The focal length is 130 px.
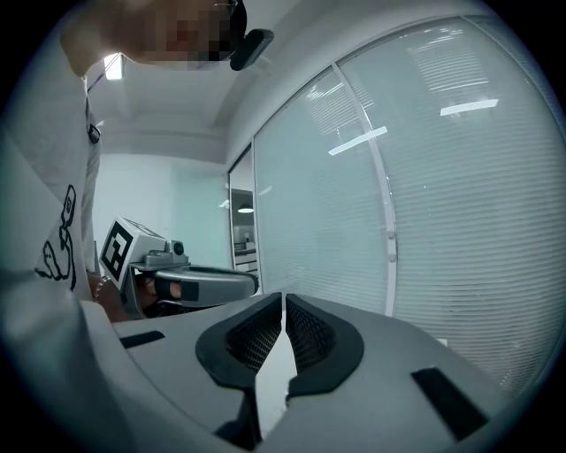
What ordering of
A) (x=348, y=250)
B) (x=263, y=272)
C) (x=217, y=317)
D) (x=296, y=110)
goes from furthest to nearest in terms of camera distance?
1. (x=263, y=272)
2. (x=296, y=110)
3. (x=348, y=250)
4. (x=217, y=317)

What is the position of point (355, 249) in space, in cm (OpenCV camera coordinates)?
(34.9, 10.8, 59.8)

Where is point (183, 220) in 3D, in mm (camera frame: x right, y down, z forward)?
(-1356, -83, 1542)

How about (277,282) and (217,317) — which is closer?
(217,317)

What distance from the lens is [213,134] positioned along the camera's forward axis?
1954 millimetres

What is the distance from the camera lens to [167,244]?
13.2 cm

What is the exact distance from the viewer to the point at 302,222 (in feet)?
2.799

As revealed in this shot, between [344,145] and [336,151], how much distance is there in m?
0.055

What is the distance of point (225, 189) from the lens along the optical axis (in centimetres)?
199.7

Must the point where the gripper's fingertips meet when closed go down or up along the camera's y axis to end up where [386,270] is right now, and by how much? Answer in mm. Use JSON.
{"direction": "down", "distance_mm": 137}

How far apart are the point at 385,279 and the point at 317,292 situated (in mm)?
407

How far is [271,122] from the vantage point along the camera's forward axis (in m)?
1.082

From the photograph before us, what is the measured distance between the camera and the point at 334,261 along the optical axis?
68.2cm

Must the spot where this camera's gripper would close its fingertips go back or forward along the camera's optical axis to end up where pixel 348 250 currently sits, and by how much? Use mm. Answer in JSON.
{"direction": "forward", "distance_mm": 522}

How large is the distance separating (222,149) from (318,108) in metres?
1.955

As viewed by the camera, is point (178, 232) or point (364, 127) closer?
point (364, 127)

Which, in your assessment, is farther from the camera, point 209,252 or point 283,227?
point 209,252

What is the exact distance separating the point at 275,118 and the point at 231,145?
116.1cm

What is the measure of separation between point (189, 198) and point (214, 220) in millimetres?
478

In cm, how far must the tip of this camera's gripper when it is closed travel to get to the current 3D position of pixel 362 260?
61.1

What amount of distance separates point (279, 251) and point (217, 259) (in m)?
1.235

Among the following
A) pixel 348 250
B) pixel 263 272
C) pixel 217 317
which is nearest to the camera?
pixel 217 317

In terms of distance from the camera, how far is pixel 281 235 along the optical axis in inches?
39.38

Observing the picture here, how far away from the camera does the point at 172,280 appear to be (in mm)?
94

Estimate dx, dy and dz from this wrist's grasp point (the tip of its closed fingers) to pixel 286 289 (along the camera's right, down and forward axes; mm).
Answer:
(28, 427, 853)

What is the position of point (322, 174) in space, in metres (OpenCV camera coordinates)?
(0.223, -0.305, 0.730)

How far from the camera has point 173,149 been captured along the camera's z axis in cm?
150.3
